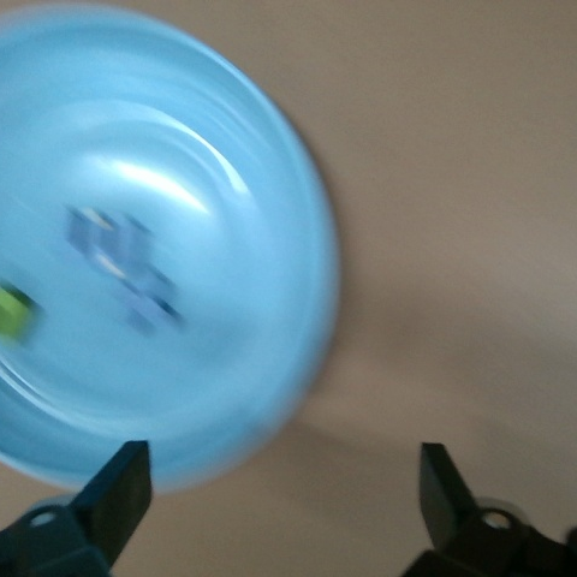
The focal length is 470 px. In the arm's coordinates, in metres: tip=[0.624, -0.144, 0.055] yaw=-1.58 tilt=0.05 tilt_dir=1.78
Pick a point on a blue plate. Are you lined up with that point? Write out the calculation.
Blue plate: pixel (227, 362)
Going straight down, the gripper lands at: (297, 412)
Error right in the image ~ -0.031 m
Error up in the image ~ 0.027 m
Image right, in the arm's axes = (cos(yaw), sin(yaw)) = (cos(-1.58), sin(-1.58)) = (-0.009, -1.000)
Image up, in the arm's axes = (-sin(yaw), cos(yaw)) = (1.000, -0.009)
Move = error right * image right + error up * image up = -0.031 * (-0.009, -1.000) + 0.027 * (1.000, -0.009) = (0.027, 0.031) m
Goal = tip + move = (0.624, -0.144) + (0.027, 0.031) = (0.651, -0.113) m
Length of the move = sqrt(0.027**2 + 0.031**2) = 0.041 m
Lined up (within 0.02 m)? 0.041 >= 0.02, so no
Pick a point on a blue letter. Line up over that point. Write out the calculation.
Blue letter: pixel (124, 266)
Going straight down, the gripper lands at: (297, 412)
Error right in the image ~ -0.078 m
Error up in the image ~ 0.071 m
Image right, in the arm's axes = (cos(yaw), sin(yaw)) = (cos(-1.58), sin(-1.58)) = (-0.009, -1.000)
Image up, in the arm's axes = (-sin(yaw), cos(yaw)) = (1.000, -0.009)
Move = error right * image right + error up * image up = -0.078 * (-0.009, -1.000) + 0.071 * (1.000, -0.009) = (0.072, 0.077) m
Goal = tip + move = (0.624, -0.144) + (0.072, 0.077) = (0.696, -0.067) m
Length of the move = sqrt(0.072**2 + 0.077**2) = 0.105 m
Lined up before moving (within 0.02 m)? 0.105 >= 0.02, so no
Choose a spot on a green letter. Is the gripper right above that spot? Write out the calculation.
Green letter: pixel (4, 307)
Going straight down, the gripper lands at: (297, 412)
Error right in the image ~ -0.136 m
Error up in the image ~ 0.054 m
Image right, in the arm's axes = (cos(yaw), sin(yaw)) = (cos(-1.58), sin(-1.58)) = (-0.009, -1.000)
Image up, in the arm's axes = (-sin(yaw), cos(yaw)) = (1.000, -0.009)
Move = error right * image right + error up * image up = -0.136 * (-0.009, -1.000) + 0.054 * (1.000, -0.009) = (0.055, 0.136) m
Goal = tip + move = (0.624, -0.144) + (0.055, 0.136) = (0.679, -0.008) m
Length of the move = sqrt(0.055**2 + 0.136**2) = 0.147 m
Lined up (within 0.02 m)? 0.147 >= 0.02, so no
